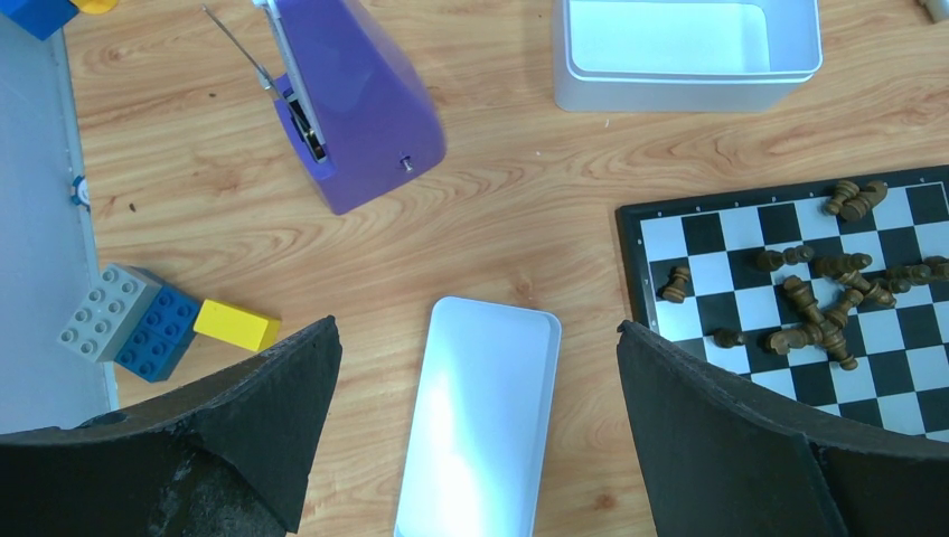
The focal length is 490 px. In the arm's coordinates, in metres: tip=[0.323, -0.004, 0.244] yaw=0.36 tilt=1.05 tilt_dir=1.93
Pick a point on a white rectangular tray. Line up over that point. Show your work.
White rectangular tray: at (492, 347)
Where the gripper would land: (477, 341)
Offset right in the picture ~ 0.011 m
Offset up in the picture ~ -0.004 m
Picture right, in the arm's axes = (cos(yaw), sin(yaw)) = (cos(0.36), sin(0.36)) = (0.936, 0.352)
Picture up, in the arm's axes = (-sin(yaw), cos(yaw)) = (-0.352, 0.936)
Move = offset right * picture right + offset up * picture up = 0.011 * (0.936, 0.352) + (-0.004) * (-0.352, 0.936) = (0.012, 0.000) m
New position = tip + move = (0.323, -0.004) + (0.012, 0.000) = (0.335, -0.004) m
Distance to move = sqrt(0.012**2 + 0.000**2) = 0.012 m
Already lined up (within 0.02 m)? 0.012 < 0.02, so yes
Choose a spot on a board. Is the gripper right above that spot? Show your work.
Board: at (706, 234)
Where the gripper would land: (477, 341)
Offset right in the picture ~ 0.179 m
Offset up in the picture ~ 0.086 m
Picture right, in the arm's axes = (cos(yaw), sin(yaw)) = (cos(0.36), sin(0.36)) = (0.936, 0.352)
Picture up, in the arm's axes = (-sin(yaw), cos(yaw)) = (-0.352, 0.936)
Move = offset right * picture right + offset up * picture up = 0.179 * (0.936, 0.352) + 0.086 * (-0.352, 0.936) = (0.137, 0.144) m
New position = tip + move = (0.323, -0.004) + (0.137, 0.144) = (0.460, 0.140) m
Distance to move = sqrt(0.137**2 + 0.144**2) = 0.199 m
Lined up (within 0.02 m)? 0.199 >= 0.02, so no
